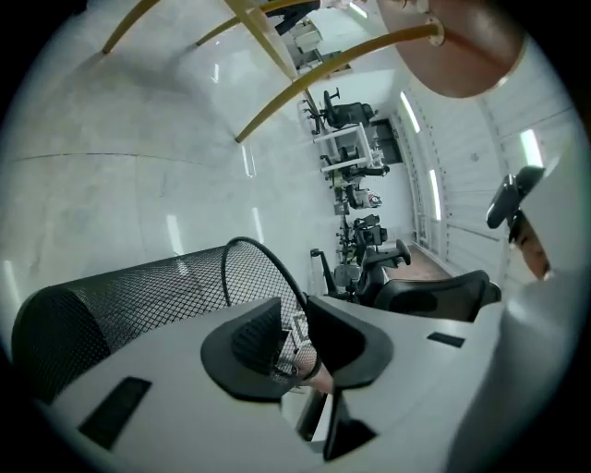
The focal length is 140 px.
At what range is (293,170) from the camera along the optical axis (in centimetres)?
90.1

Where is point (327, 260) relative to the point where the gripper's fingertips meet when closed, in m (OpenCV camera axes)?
(0.360, 0.247, 1.381)

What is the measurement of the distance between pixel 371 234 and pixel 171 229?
3.631m

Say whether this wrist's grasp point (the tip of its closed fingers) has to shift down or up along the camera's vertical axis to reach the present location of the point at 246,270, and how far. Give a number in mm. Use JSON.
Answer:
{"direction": "down", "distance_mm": 64}

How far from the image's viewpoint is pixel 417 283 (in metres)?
0.510

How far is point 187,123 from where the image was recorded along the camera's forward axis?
0.256 m

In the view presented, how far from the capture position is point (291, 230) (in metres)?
0.753

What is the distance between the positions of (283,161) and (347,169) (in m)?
1.826

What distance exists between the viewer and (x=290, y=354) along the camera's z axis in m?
0.187

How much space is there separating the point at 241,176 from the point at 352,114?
259.0 cm

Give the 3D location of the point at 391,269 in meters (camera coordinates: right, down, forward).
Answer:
(2.546, 0.949, 3.121)

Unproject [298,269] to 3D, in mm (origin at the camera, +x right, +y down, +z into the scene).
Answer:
(28, 207, 775)

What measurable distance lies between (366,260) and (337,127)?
2254mm

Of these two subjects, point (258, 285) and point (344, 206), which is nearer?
point (258, 285)

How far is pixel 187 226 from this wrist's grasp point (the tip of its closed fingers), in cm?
29.7

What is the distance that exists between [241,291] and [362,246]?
2.168m

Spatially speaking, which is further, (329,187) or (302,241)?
(329,187)

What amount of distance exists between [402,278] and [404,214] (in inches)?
93.16

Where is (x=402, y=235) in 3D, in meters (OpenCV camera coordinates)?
(3.597, 0.077, 3.951)

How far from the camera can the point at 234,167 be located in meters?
0.415

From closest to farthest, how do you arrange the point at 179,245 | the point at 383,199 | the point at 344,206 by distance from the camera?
the point at 179,245
the point at 344,206
the point at 383,199

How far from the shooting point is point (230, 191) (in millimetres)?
394

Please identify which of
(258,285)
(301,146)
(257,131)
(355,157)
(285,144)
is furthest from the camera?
(355,157)

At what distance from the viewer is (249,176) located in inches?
19.08

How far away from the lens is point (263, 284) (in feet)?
1.534

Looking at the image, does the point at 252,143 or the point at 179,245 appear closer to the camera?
the point at 179,245

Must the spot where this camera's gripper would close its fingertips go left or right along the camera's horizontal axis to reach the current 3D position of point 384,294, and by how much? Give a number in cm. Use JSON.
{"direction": "right", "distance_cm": 40.2}
